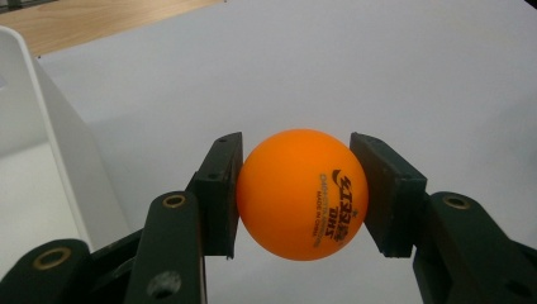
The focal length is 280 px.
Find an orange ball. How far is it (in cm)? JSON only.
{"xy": [303, 183], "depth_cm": 8.0}
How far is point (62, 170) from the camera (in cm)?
12.3
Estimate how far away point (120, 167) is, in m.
0.228
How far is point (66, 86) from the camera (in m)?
0.256
